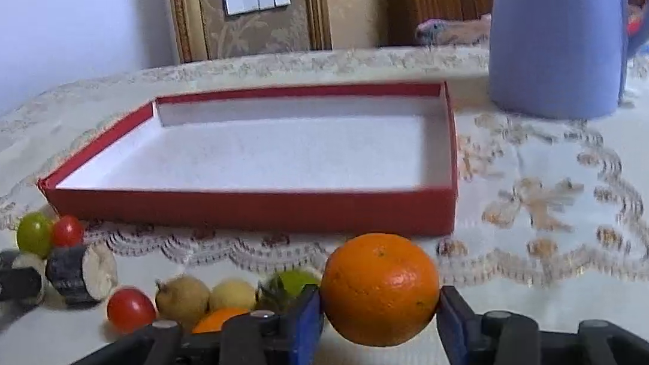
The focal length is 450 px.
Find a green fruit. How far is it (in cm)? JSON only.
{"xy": [33, 234], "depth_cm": 25.1}
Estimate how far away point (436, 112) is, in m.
0.417
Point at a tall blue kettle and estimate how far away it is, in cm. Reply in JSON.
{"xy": [560, 42], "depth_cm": 39.0}
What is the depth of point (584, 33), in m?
0.381
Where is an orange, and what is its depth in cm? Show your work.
Pixel: (380, 283)
Edges: (320, 289), (438, 289)
Size in pixels = 438 - 320 = 118 px
True size ≈ 3.6 cm
Depth = focal length · true size / size in pixels = 450 · 3.6 / 118 = 13.7 cm
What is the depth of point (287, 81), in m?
0.585
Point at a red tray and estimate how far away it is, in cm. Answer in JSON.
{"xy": [310, 159], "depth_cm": 36.2}
